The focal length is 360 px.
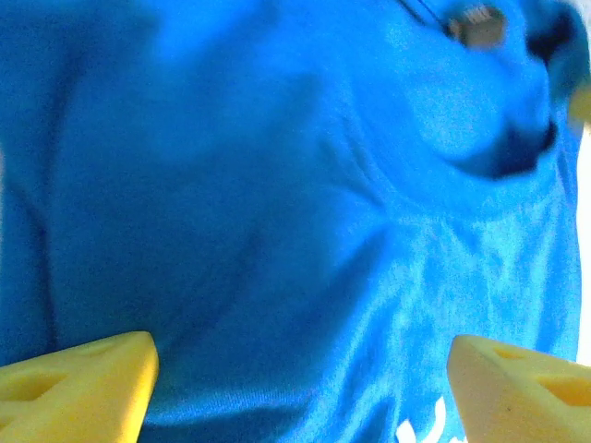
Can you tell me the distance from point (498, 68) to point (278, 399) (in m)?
0.179

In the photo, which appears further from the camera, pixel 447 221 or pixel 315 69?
pixel 447 221

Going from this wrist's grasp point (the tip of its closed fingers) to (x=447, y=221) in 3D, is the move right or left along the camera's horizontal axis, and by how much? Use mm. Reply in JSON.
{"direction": "right", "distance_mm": 63}

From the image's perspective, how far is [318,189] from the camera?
111 mm

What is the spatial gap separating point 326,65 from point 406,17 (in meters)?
0.048

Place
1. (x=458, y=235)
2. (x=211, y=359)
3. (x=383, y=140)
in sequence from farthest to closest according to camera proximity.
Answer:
(x=458, y=235), (x=383, y=140), (x=211, y=359)

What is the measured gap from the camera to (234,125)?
0.335ft

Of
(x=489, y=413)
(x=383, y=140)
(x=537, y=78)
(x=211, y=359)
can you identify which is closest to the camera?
(x=489, y=413)

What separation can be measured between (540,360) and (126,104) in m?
0.110

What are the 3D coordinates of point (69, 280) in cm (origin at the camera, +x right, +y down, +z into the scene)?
(-5.3, 1.4, 8.4)

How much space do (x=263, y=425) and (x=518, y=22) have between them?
21.6 cm

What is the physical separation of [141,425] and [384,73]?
0.136 metres

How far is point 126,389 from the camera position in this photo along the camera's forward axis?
0.262ft

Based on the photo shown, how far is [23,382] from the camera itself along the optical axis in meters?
0.070

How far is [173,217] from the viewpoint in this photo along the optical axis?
95 millimetres

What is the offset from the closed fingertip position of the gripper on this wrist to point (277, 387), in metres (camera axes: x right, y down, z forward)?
(-0.006, 0.011, 0.005)

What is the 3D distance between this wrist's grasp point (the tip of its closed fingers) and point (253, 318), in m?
0.017

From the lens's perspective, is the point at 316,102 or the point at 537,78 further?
the point at 537,78

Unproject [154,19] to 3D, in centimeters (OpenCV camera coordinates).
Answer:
(-3.5, -5.1, 9.0)

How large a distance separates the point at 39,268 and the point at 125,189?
0.026 m

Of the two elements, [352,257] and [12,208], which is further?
[352,257]

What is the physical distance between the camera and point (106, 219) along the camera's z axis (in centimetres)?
8.8

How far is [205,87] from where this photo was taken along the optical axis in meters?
0.098

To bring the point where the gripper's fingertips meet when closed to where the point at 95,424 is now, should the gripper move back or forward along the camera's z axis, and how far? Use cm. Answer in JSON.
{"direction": "back", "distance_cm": 2.4}

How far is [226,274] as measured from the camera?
10.1cm

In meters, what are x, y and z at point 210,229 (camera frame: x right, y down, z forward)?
(-0.024, 0.002, 0.099)

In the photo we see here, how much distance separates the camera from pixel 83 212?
85 millimetres
